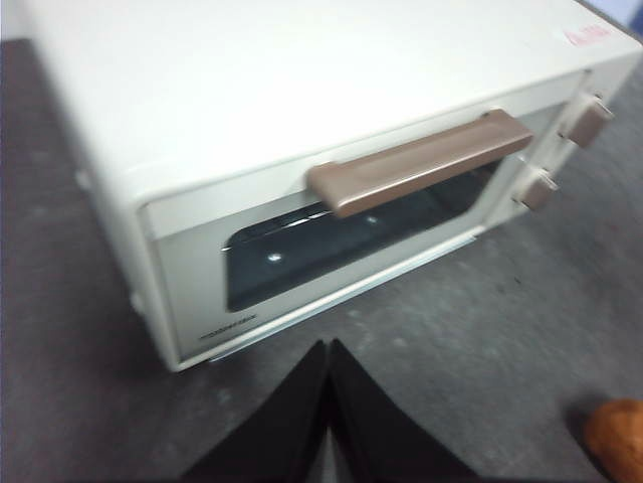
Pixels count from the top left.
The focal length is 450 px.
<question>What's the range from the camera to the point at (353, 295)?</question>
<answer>Depth: 37.8 centimetres.</answer>
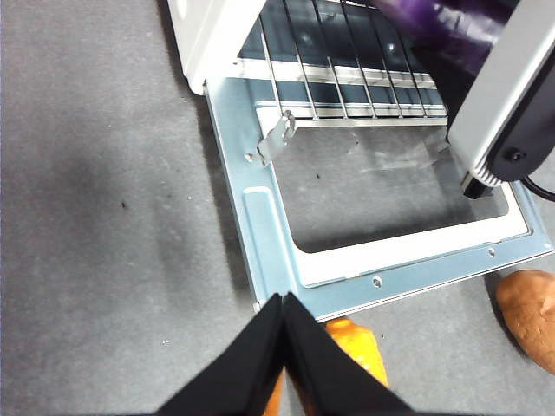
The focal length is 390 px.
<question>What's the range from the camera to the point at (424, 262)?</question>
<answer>Depth: 28.1 centimetres.</answer>
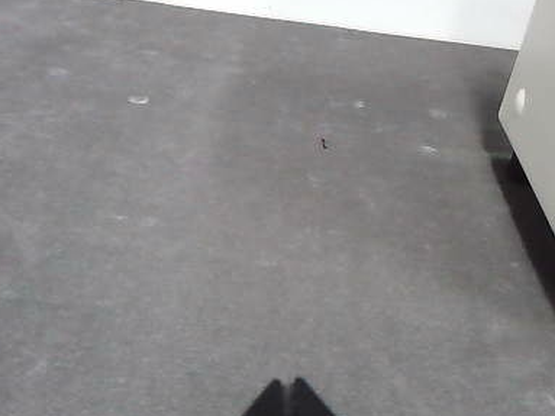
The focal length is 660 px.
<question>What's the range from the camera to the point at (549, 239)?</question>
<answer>Depth: 40.1 centimetres.</answer>
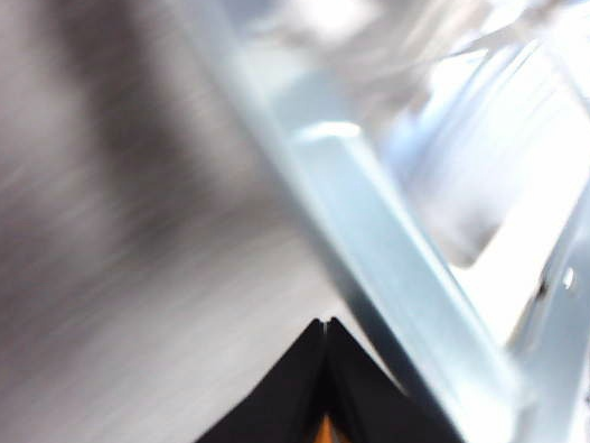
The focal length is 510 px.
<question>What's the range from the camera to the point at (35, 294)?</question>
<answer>Depth: 13.0 centimetres.</answer>
